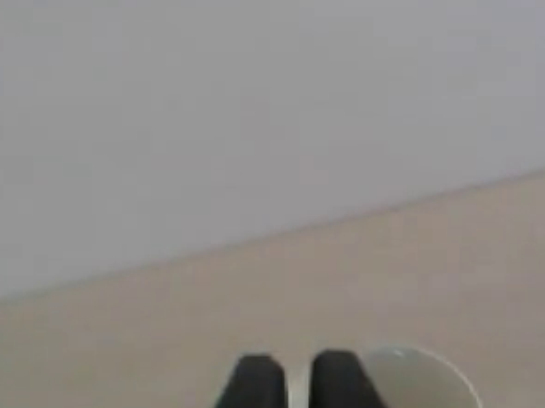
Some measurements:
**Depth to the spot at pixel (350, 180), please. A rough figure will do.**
620 mm

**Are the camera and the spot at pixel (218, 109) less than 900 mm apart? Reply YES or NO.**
YES

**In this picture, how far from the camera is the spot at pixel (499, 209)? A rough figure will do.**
601 mm

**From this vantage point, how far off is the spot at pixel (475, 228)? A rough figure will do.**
599 mm

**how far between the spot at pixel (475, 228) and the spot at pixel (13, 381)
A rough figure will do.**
355 mm

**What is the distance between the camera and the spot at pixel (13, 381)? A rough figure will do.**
684 mm

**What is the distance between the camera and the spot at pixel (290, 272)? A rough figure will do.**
642 mm

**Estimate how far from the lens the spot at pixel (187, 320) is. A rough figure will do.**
651 mm

